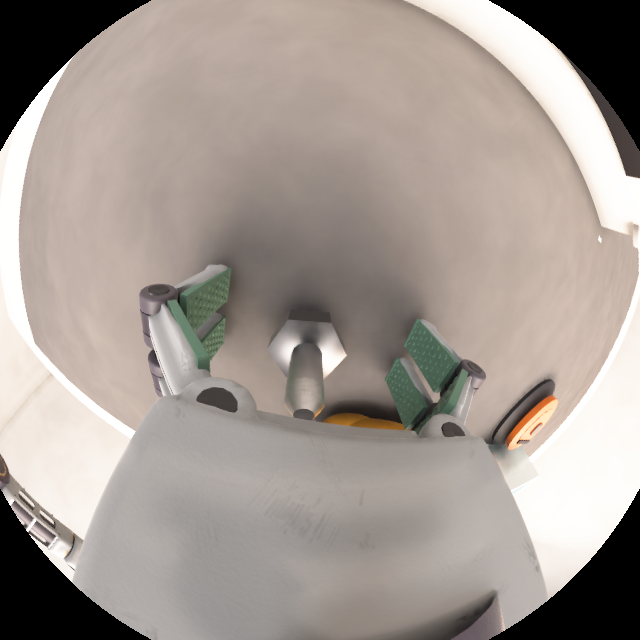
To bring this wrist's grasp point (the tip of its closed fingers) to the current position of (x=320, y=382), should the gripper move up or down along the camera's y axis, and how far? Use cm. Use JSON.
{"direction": "down", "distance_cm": 1.8}

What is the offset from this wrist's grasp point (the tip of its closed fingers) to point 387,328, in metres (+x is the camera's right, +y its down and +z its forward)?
(0.045, -0.001, 0.008)

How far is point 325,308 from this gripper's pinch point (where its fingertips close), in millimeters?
14

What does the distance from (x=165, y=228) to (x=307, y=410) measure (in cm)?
13.2

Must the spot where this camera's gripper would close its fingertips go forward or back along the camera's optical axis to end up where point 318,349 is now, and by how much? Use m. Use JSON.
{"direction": "back", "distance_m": 0.023}

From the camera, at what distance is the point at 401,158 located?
9.2cm

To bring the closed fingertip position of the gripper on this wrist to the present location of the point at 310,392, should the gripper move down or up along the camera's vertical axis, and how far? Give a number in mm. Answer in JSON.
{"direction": "down", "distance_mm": 20}

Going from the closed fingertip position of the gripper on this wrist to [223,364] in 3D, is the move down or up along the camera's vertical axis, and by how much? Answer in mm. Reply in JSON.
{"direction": "down", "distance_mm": 26}

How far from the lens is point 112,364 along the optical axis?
0.150 meters

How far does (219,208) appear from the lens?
0.102 metres

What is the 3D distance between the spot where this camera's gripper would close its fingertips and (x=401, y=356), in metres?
0.065

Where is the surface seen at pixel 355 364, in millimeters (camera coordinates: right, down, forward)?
(25, 31, 149)

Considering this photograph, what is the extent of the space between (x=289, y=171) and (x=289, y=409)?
11.4cm

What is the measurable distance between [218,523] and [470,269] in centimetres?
16.5

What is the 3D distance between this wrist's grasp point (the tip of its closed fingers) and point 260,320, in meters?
0.037

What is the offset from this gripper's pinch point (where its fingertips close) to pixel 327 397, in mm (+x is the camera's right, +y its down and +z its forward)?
(7, 54, 33)

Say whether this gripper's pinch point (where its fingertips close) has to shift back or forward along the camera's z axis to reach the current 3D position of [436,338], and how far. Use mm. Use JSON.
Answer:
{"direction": "back", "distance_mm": 24}

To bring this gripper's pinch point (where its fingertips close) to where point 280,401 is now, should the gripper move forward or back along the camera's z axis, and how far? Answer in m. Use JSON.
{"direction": "forward", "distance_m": 0.035}

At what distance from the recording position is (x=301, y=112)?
80mm

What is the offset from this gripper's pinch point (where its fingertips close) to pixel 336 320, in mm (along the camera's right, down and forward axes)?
(11, -6, 5)
